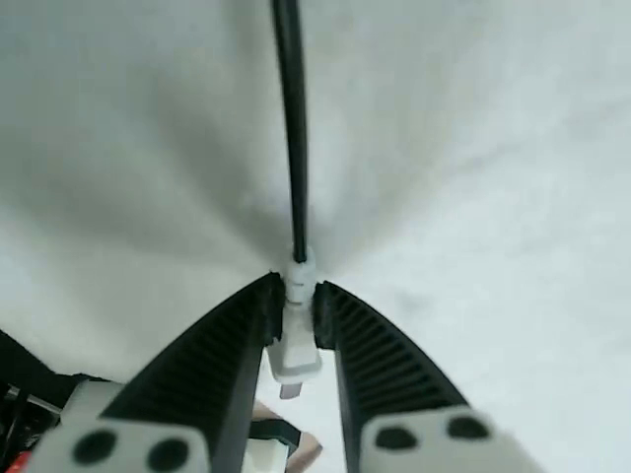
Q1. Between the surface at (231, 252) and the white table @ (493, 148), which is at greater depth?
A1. That's the surface at (231, 252).

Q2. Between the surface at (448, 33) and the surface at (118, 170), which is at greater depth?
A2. That's the surface at (118, 170).

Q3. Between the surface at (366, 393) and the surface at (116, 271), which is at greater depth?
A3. That's the surface at (116, 271).

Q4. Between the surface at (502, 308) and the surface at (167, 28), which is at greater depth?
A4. That's the surface at (502, 308).

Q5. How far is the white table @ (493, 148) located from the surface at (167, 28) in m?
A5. Approximately 0.070 m.

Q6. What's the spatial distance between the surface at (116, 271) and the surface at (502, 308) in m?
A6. Looks like 0.116 m.

